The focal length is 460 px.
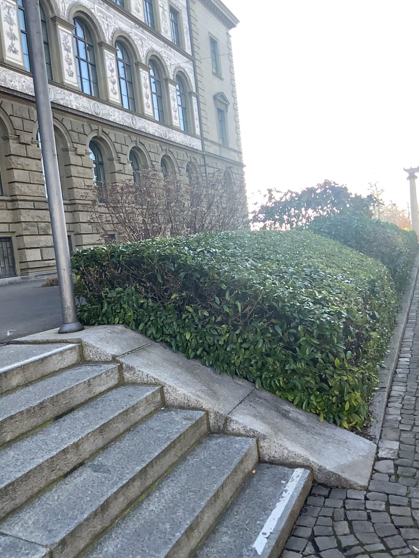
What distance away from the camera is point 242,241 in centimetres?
466

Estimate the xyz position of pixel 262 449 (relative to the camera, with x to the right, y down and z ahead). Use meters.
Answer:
(0.33, 1.09, 2.88)

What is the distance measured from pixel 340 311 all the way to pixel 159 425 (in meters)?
1.66

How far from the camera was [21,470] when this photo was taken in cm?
213

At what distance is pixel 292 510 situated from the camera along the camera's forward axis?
7.92 ft

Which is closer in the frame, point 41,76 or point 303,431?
point 303,431

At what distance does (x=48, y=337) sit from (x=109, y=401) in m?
1.16

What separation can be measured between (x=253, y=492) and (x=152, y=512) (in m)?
0.64

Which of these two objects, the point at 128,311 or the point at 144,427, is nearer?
the point at 144,427

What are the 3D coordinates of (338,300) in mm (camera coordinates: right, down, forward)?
(1067, 230, 3814)

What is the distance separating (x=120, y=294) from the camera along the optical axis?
4027mm

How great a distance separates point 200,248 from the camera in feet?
13.6

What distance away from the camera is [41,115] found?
3715 mm

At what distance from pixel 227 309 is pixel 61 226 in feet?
5.05

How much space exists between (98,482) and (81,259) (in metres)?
2.40

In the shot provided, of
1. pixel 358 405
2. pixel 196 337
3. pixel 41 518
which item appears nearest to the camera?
pixel 41 518

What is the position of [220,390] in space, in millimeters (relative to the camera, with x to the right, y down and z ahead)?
(85, 840, 3314)

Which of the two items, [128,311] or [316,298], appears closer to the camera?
[316,298]

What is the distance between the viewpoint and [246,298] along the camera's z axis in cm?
359

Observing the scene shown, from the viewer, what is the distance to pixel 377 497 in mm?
2592

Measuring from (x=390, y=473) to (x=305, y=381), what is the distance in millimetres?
793

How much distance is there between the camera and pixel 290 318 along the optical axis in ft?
11.4

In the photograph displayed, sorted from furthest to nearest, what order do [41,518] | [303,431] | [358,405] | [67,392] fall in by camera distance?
1. [358,405]
2. [303,431]
3. [67,392]
4. [41,518]
